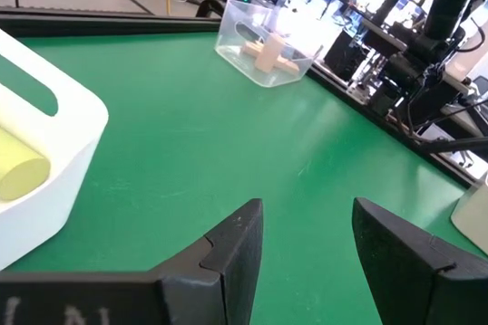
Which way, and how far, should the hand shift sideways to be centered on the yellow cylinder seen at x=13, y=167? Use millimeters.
160 millimeters left
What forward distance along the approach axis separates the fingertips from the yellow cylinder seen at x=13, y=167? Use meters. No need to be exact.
0.06 meters
